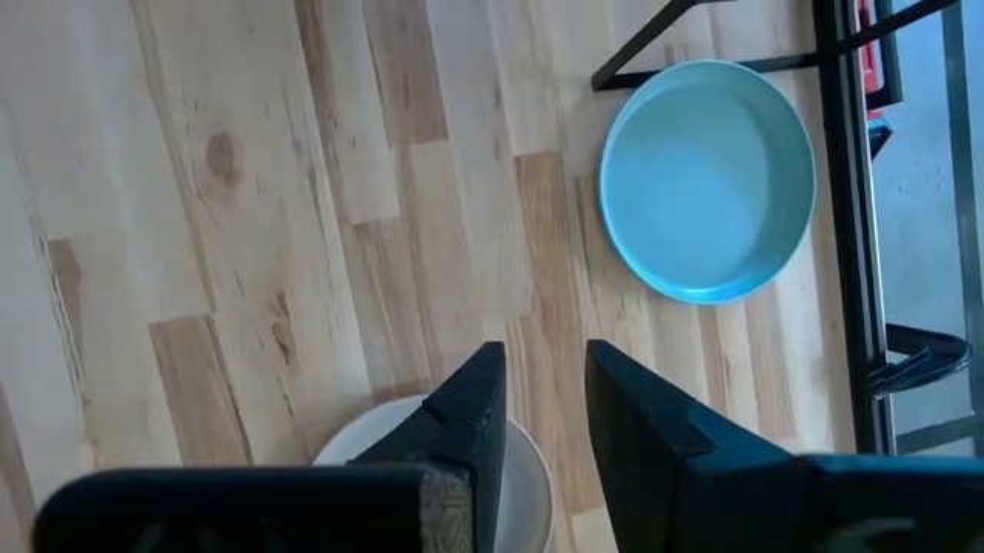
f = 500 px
What's the lateral misalignment of the blue plate near [709, 182] relative to the jaws?
[A] 157 mm left
[B] 157 mm right
=> [B] 157 mm right
How far ahead, along the approach direction, is the blue plate near [709, 182] from the gripper fingers?
[A] 129 mm
[B] 83 mm
[C] 310 mm
[D] 200 mm
=> [C] 310 mm
